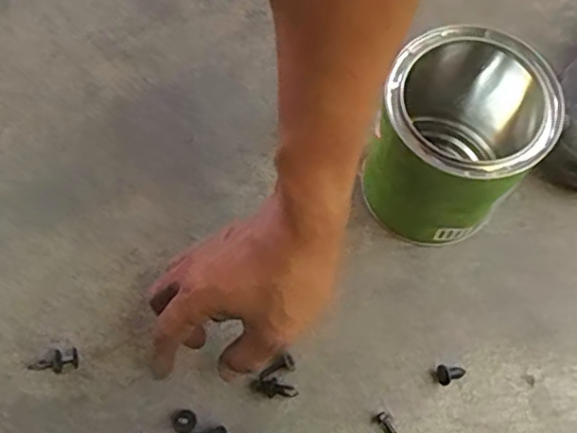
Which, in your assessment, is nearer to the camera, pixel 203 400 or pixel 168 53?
pixel 203 400

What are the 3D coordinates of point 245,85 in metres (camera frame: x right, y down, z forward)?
(-0.038, -0.116, 0.538)

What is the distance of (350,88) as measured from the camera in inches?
11.42

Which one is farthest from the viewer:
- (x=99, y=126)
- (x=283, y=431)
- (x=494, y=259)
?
(x=99, y=126)

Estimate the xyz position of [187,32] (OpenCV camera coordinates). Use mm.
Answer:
(-92, -168, 553)

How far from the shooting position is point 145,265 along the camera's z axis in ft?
1.567

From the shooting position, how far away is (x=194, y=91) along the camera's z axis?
20.96 inches

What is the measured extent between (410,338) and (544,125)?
0.181m

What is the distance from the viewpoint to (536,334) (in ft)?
1.481

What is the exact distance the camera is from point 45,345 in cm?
45.6

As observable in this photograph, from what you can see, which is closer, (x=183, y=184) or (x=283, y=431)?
(x=283, y=431)

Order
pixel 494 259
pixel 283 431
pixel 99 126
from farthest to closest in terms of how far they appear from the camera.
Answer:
pixel 99 126 → pixel 494 259 → pixel 283 431

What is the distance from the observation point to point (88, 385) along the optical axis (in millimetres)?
446

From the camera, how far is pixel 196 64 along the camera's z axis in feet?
1.771

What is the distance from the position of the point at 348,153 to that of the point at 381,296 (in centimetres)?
17.4

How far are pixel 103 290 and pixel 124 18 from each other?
0.257m

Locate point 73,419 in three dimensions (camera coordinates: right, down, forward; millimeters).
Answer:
(-155, 146, 437)

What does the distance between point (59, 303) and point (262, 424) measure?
0.594 ft

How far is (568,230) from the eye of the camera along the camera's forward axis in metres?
0.480

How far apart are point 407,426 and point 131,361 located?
0.206 m

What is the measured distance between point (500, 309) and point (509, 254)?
4.5 cm

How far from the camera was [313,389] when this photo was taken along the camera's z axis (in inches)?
17.17

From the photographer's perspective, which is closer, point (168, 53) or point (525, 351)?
point (525, 351)
